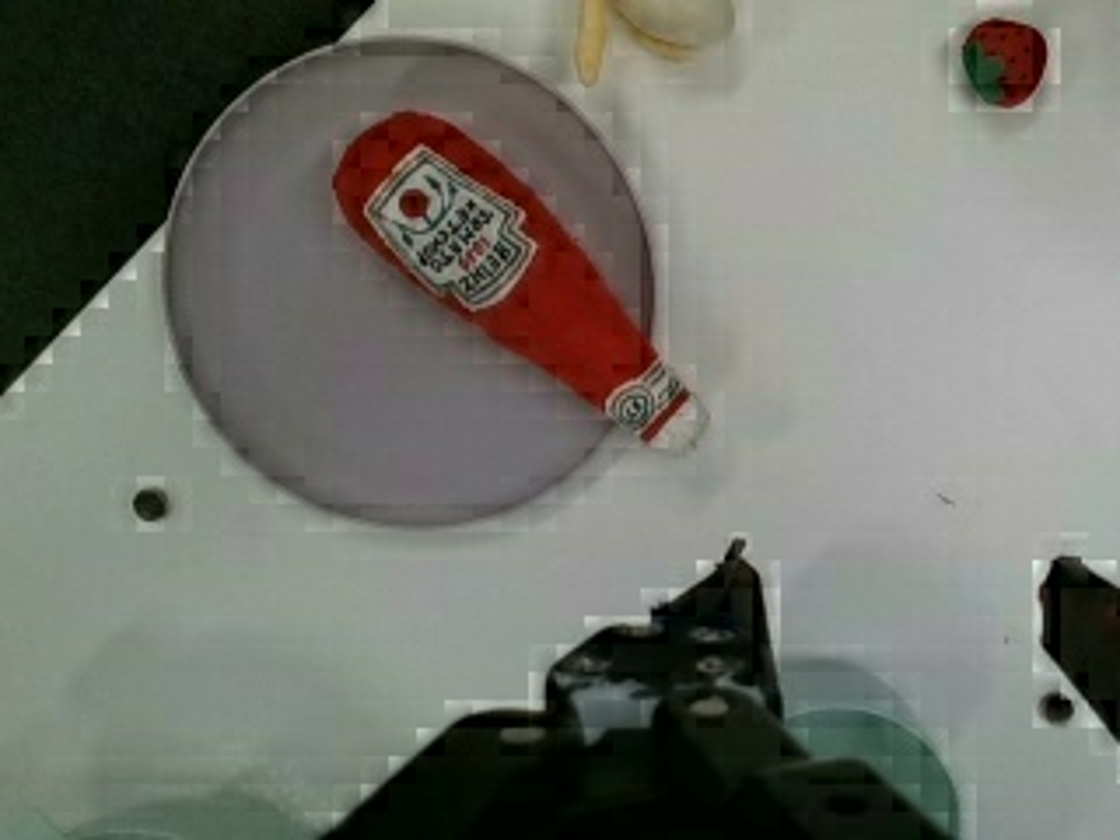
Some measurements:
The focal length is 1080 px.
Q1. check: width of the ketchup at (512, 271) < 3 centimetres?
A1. No

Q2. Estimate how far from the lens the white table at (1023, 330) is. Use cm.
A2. 55.6 centimetres

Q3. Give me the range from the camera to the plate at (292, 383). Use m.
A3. 0.522 metres

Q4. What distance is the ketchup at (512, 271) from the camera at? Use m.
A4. 0.499 metres

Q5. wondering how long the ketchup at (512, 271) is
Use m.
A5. 0.201 metres

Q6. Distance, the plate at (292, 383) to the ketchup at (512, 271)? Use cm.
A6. 12.3 centimetres

